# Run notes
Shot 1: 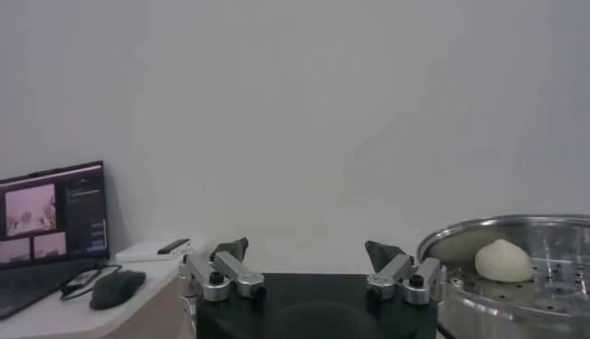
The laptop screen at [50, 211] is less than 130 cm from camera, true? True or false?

true

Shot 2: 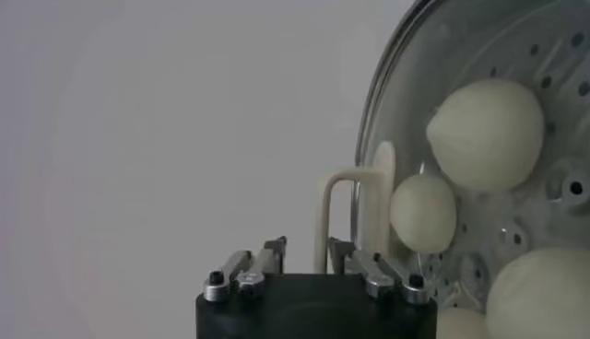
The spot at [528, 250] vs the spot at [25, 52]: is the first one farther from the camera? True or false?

false

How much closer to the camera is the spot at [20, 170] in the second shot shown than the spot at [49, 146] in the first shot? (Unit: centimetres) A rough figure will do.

37 cm

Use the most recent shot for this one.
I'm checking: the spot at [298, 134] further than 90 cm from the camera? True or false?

false

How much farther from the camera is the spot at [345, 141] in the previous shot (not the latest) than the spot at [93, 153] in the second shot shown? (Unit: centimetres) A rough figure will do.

22 cm

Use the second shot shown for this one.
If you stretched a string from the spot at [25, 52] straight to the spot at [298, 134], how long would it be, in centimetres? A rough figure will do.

41 cm

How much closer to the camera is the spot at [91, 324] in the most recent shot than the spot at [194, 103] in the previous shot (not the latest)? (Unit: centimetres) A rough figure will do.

24 cm

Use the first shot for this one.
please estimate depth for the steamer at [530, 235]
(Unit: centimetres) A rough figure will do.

47 cm

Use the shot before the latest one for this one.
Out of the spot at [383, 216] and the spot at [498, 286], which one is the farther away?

the spot at [383, 216]

